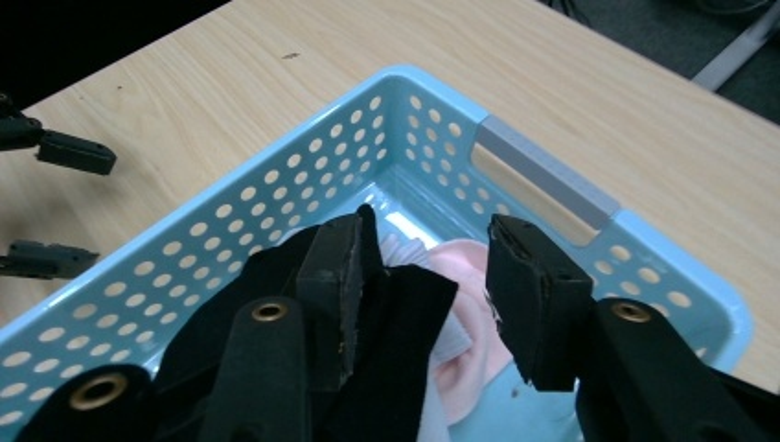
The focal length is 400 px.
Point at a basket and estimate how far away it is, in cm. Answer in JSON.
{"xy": [401, 150], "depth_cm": 27.8}
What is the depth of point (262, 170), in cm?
20.6
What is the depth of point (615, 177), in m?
0.29
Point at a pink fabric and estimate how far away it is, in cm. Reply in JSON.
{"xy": [458, 256], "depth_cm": 24.8}
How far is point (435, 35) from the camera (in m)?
0.37
